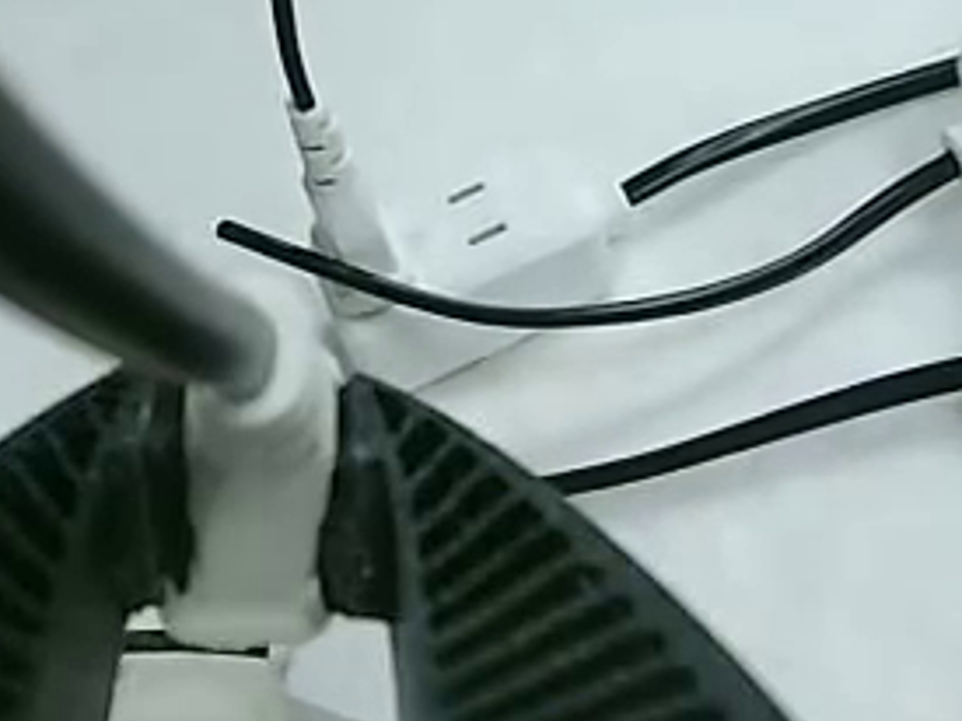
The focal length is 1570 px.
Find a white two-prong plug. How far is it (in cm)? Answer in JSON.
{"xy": [246, 537], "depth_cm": 12.6}
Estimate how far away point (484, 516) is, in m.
0.113
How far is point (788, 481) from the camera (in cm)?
24.8
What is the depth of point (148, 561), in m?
0.122
